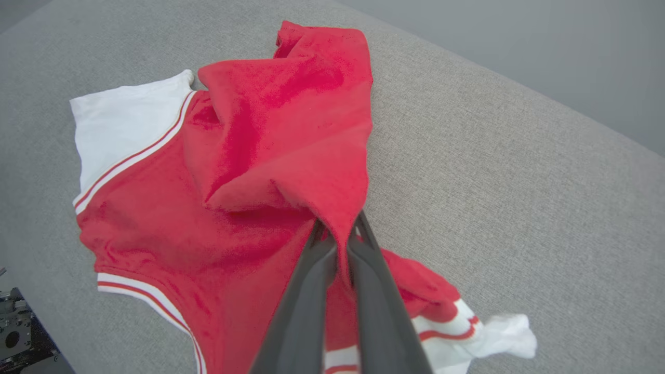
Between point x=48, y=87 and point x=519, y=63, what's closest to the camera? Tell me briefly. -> Point x=48, y=87 is nearer.
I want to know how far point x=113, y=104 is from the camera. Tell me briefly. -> Somewhere near 26.7 centimeters.
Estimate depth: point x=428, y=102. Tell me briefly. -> It's 26.9 centimeters away.
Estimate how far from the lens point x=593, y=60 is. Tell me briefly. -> I'd say 38.7 centimeters.
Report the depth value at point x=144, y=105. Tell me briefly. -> 26.6 centimeters from the camera.
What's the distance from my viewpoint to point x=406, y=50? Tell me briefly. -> Its depth is about 30.8 centimeters.
